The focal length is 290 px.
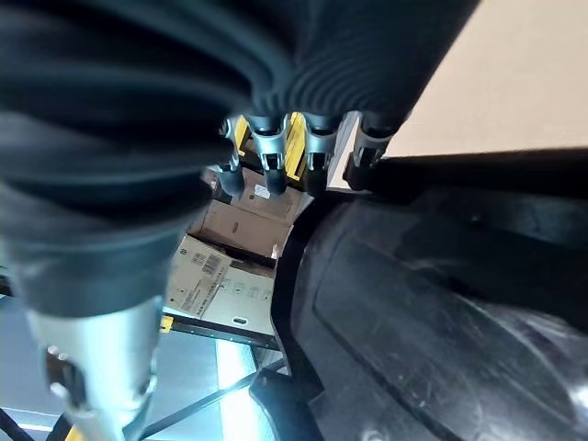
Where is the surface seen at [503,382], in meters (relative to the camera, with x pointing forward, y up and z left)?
(0.129, -0.066, -0.100)

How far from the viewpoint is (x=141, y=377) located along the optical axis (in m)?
0.118

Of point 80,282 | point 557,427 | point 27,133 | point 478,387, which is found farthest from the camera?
point 478,387

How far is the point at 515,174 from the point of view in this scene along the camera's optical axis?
0.123 meters

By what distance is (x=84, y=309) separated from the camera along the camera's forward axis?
0.080 m

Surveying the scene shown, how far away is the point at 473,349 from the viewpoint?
14.6cm

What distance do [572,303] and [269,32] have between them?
0.421ft

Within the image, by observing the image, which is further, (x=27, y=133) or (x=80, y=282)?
(x=80, y=282)

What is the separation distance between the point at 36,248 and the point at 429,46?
110 mm

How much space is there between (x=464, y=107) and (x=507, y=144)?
4.0cm

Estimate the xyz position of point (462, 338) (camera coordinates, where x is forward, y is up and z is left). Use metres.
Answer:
(0.152, -0.054, -0.096)

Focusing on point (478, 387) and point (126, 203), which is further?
point (478, 387)

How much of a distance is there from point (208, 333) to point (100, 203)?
0.781 meters

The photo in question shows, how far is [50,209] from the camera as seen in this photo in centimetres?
7.2

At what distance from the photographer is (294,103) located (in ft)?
0.282

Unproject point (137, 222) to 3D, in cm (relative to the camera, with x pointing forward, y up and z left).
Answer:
(6.5, 0.3, 3.2)

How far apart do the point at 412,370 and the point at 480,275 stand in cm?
6.8

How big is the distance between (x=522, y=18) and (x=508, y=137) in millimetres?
61

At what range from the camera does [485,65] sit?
0.149 m

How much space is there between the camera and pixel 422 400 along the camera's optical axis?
0.161 metres

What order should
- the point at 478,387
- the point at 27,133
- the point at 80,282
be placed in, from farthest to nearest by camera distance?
the point at 478,387, the point at 80,282, the point at 27,133

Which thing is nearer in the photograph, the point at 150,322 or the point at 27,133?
the point at 27,133

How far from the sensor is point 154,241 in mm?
70
